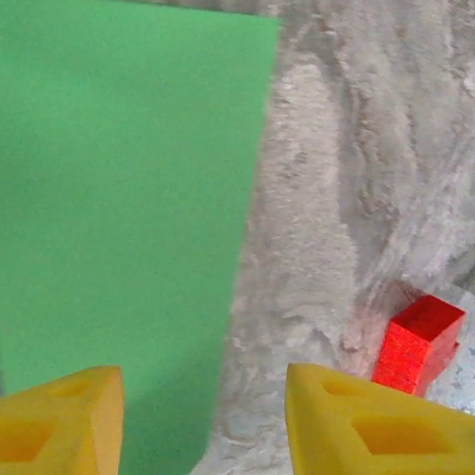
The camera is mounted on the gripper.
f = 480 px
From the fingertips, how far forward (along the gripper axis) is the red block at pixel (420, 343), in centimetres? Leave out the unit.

20.0

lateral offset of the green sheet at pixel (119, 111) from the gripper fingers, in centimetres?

left 2.2

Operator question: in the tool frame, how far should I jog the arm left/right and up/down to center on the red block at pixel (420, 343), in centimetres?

right 15.6 and down 16.1

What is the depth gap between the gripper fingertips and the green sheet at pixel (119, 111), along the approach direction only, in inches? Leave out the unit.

2.3

